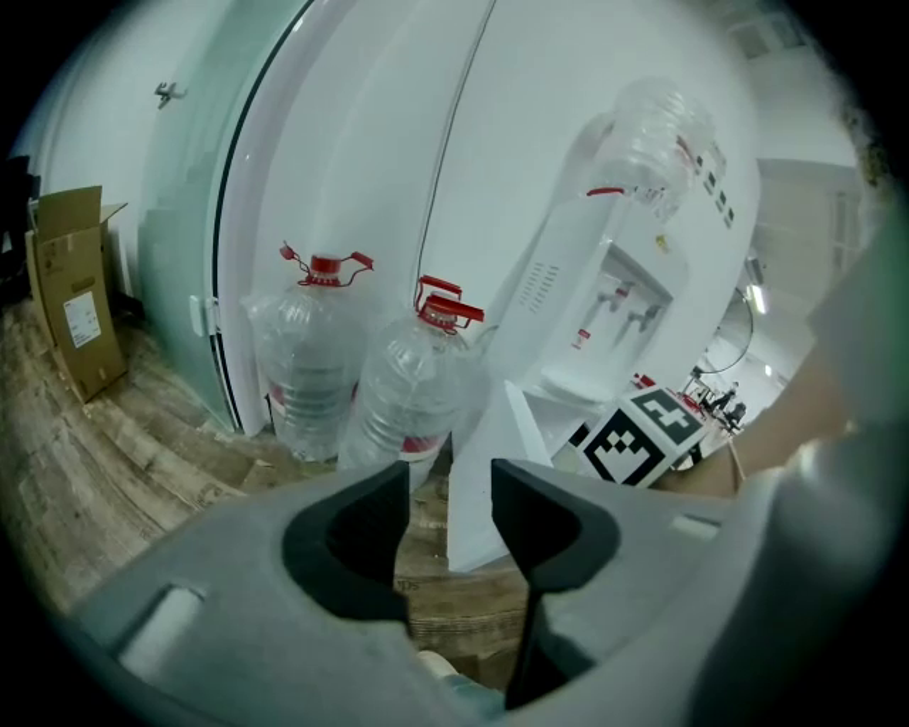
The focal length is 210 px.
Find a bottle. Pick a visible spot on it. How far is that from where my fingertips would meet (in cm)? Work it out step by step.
Where the fingertips would meet: pixel (467, 458), depth ≈ 11.0 cm
Bottle: pixel (412, 392), depth ≈ 38.6 cm
Forward = object depth - fingertip depth = 38.6 - 11.0 = 27.6 cm
Right of the fingertips ≈ -8.1 cm
Down from the fingertips ≈ 0.6 cm
Total distance = √(forward² + right² + down²) = √(27.6² + (-8.1)² + 0.6²) = 28.8 cm
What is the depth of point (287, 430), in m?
0.464
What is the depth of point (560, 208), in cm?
47.0
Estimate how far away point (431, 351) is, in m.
0.390
